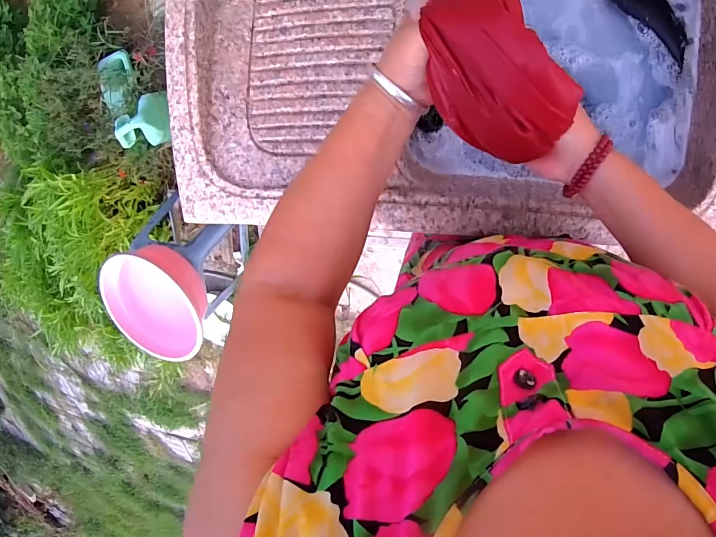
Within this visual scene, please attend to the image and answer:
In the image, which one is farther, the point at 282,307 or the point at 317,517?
the point at 282,307

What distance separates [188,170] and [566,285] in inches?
19.51

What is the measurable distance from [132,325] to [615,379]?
1.190 metres

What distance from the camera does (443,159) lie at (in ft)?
1.863

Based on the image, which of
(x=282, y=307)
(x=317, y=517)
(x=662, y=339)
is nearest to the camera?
(x=317, y=517)

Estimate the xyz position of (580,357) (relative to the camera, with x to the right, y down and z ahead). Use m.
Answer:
(0.115, 0.048, 0.197)

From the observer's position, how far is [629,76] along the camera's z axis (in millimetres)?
450

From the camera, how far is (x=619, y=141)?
0.488m

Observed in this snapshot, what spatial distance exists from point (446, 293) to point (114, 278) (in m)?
1.145

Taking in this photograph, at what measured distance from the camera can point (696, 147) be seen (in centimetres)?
43.9

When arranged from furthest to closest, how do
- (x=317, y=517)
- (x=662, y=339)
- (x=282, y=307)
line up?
(x=282, y=307), (x=662, y=339), (x=317, y=517)

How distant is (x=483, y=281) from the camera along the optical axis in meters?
0.251

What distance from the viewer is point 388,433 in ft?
0.600

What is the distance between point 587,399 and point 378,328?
0.122 metres

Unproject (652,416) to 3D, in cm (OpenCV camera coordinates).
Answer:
(13.0, 7.0, 14.9)

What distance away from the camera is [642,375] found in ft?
0.563

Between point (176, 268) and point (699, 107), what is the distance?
1179 mm

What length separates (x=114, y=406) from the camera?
94.11 inches

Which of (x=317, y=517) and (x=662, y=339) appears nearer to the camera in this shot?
(x=317, y=517)

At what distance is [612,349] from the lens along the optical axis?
190mm

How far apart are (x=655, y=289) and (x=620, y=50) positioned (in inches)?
16.64

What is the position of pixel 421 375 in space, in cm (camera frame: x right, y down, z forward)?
(3.1, 5.3, 20.3)
